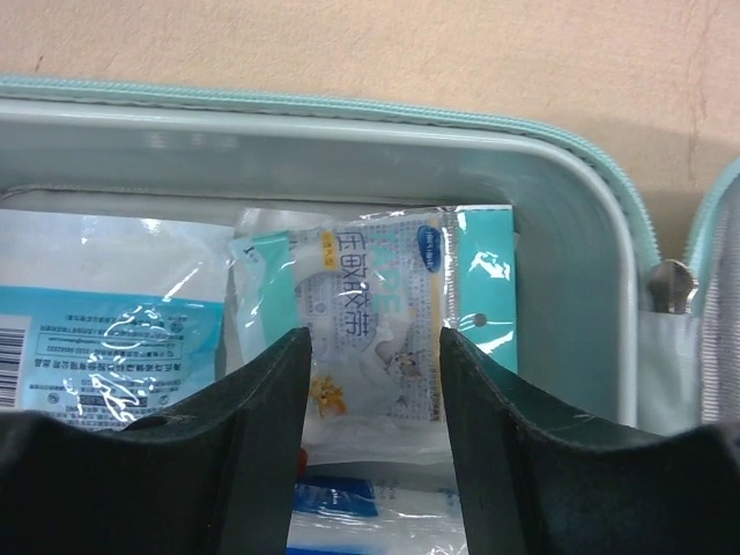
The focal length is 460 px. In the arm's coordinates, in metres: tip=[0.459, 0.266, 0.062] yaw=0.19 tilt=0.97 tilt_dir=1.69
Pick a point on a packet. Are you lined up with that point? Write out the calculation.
Packet: at (374, 283)
Spot straight below the gripper: (374, 339)
Error right in the picture ~ -0.001 m
Error up in the picture ~ 0.018 m
Picture right, in the arm's axes = (cos(yaw), sin(yaw)) = (cos(0.19), sin(0.19)) = (0.982, 0.189)
Picture up, in the arm's axes = (-sin(yaw), cos(yaw)) = (-0.189, 0.982)
Move = error right * picture right + error up * picture up = -0.001 * (0.982, 0.189) + 0.018 * (-0.189, 0.982) = (-0.004, 0.017) m
Goal = tip + move = (0.459, 0.266) + (-0.004, 0.017) = (0.455, 0.283) m
Length of the move = sqrt((-0.004)**2 + 0.017**2) = 0.017 m
Lined up (within 0.02 m)? 0.017 < 0.02, so yes
